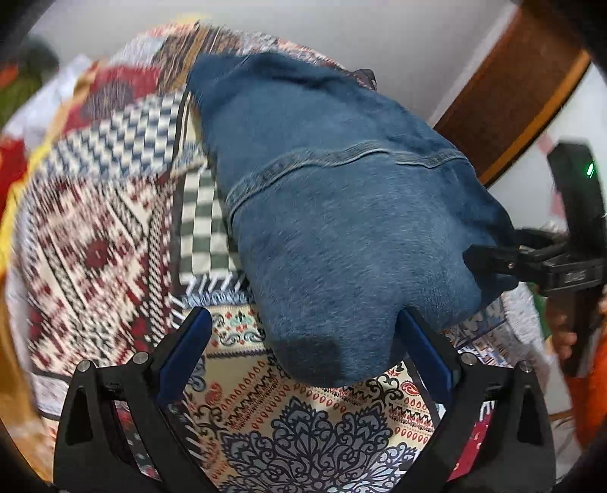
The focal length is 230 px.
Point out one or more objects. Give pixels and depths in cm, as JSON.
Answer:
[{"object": "patchwork quilt", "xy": [114, 227], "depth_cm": 16.7}, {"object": "folded jeans", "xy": [342, 212], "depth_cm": 11.6}]

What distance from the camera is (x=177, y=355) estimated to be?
0.225 feet

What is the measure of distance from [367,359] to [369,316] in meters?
0.02

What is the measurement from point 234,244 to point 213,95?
137 millimetres

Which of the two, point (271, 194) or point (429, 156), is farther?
point (429, 156)

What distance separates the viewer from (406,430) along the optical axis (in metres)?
0.12

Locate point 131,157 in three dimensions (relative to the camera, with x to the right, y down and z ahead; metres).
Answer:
(-0.197, -0.099, 0.198)

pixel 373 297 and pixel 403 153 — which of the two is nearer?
pixel 373 297

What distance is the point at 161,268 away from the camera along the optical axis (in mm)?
155

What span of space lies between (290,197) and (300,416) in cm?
13.1

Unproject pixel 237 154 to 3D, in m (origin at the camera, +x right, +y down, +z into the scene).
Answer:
(-0.045, -0.060, 0.144)

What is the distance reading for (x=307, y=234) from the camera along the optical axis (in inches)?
4.48

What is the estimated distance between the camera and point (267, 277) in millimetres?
118

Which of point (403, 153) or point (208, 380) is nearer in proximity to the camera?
point (208, 380)

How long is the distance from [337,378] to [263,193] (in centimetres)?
10.5

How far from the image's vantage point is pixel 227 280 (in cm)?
15.8

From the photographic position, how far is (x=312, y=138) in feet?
0.45

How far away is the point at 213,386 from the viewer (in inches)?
4.78
